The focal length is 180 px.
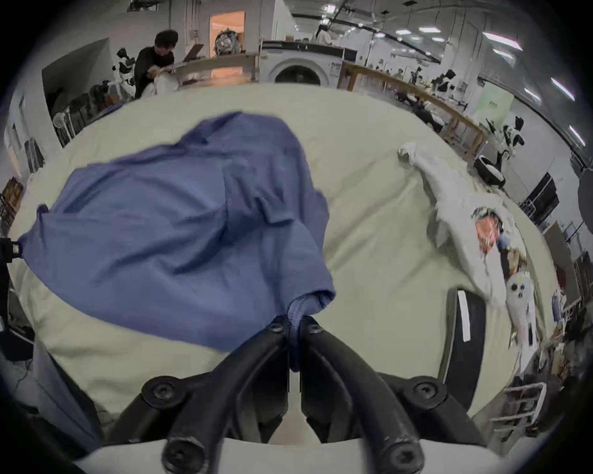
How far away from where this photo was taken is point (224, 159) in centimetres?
23.9

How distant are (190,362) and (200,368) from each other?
0.01 m

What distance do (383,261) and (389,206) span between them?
0.298ft

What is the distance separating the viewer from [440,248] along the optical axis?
207 mm

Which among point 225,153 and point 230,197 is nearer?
point 230,197

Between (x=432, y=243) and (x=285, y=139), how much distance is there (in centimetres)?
28.0

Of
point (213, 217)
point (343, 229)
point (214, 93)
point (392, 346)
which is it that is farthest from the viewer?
point (214, 93)

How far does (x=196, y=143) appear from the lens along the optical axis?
26.7cm

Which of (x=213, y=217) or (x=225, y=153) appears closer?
(x=213, y=217)

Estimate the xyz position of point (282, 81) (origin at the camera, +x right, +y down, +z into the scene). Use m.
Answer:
(-0.102, -1.205, 1.069)

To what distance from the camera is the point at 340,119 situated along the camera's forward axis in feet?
1.32

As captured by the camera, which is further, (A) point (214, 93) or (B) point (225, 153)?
(A) point (214, 93)

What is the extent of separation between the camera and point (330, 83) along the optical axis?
104.8 cm

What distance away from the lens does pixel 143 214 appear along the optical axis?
6.72 inches

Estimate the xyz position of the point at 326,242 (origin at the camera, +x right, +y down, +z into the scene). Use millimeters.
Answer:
(33, 6, 199)

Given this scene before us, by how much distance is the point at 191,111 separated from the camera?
39.5cm

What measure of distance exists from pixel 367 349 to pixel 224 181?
24.8 cm

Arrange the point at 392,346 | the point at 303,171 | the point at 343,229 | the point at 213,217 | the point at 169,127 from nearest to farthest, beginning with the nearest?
1. the point at 392,346
2. the point at 213,217
3. the point at 343,229
4. the point at 303,171
5. the point at 169,127

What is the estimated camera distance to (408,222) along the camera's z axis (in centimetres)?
22.5

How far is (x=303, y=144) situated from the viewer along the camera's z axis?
30.3cm

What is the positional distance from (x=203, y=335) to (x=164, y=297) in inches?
1.83

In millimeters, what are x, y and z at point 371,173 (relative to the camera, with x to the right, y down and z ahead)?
(125, -106, 276)

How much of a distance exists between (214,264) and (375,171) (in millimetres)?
282
